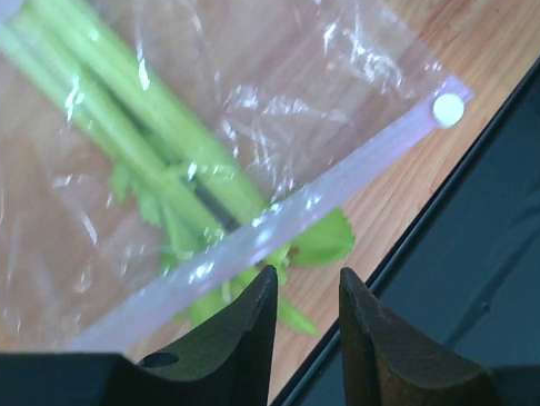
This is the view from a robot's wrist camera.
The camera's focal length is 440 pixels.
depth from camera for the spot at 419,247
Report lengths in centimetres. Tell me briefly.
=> The estimated depth of the spot at 419,247 from the camera is 25.2cm.
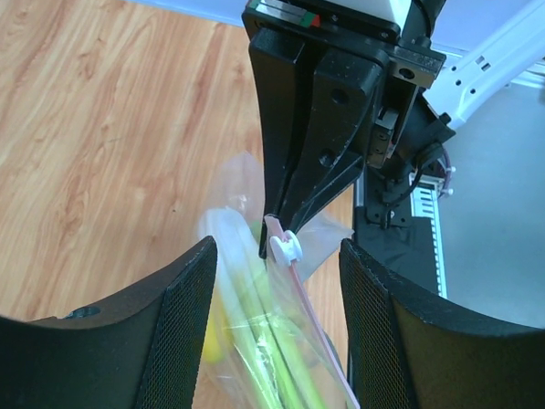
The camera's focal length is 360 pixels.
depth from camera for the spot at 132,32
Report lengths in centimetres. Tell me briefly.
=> The estimated depth of the spot at 132,32 from the camera is 58.5cm.
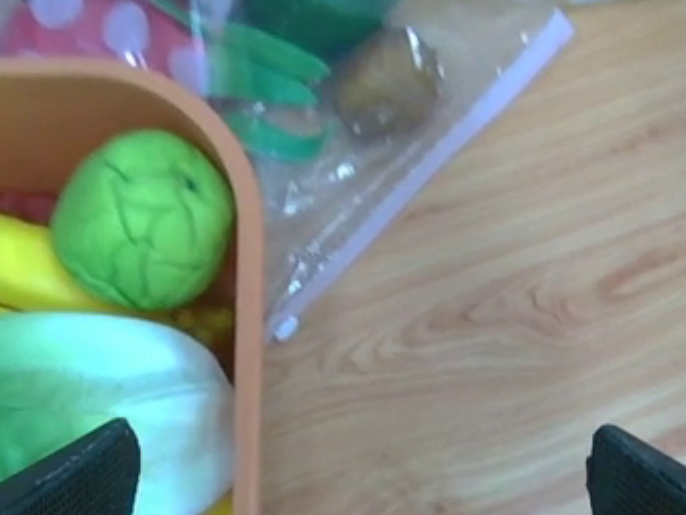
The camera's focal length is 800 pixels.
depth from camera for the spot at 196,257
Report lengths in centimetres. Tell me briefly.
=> The estimated depth of the spot at 196,257 from the camera is 30.3cm.
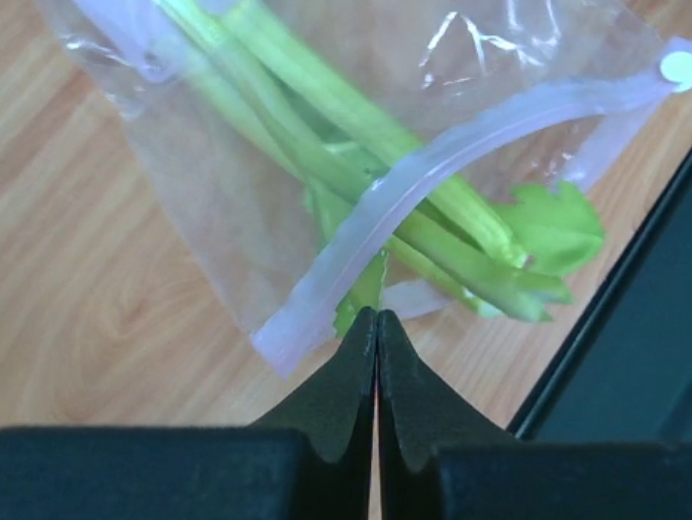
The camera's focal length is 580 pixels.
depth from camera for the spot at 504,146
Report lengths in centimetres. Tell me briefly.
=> The estimated depth of the spot at 504,146 from the camera is 26.3cm.
